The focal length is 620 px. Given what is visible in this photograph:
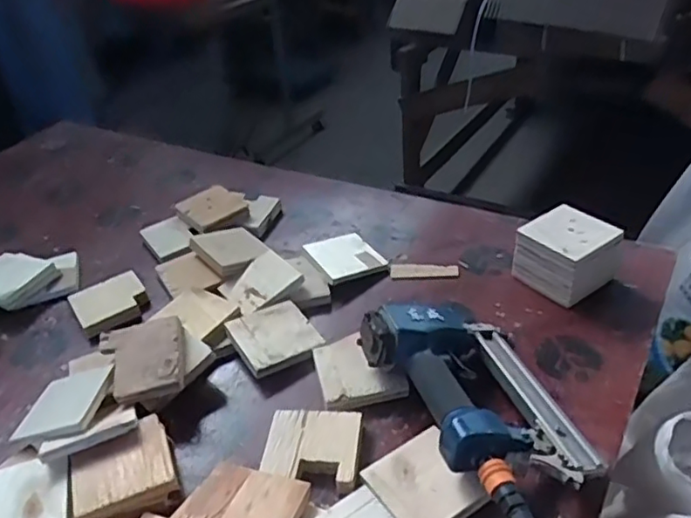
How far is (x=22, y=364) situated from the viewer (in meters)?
0.751

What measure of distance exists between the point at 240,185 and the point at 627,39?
2.866ft

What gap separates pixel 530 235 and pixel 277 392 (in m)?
0.352

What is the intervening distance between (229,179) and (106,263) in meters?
0.246

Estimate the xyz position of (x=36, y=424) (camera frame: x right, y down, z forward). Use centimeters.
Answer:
(-31.0, 16.6, 62.7)

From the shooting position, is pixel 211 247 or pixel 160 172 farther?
pixel 160 172

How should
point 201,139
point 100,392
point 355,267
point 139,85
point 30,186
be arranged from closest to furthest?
1. point 100,392
2. point 355,267
3. point 30,186
4. point 139,85
5. point 201,139

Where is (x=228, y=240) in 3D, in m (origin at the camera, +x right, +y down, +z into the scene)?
(-0.162, -0.026, 0.865)

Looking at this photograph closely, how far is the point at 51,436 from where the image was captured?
60.5cm

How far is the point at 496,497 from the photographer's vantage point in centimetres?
50.6

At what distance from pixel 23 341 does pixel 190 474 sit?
0.316m

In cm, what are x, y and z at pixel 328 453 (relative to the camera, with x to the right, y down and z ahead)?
(-1.6, 18.4, 59.0)

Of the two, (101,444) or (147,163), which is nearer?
(101,444)

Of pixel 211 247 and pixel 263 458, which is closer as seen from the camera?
pixel 263 458

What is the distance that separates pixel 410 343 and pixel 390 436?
9.7 centimetres

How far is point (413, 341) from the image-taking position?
625mm

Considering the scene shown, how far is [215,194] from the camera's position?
914 millimetres

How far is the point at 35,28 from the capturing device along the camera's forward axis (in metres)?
1.655

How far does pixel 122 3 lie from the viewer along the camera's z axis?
168.9cm

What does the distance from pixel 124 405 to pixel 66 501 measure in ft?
0.348

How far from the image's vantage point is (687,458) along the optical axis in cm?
95.4

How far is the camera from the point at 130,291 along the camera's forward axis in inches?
31.51

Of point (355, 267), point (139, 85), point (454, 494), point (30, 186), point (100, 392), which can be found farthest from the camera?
point (139, 85)
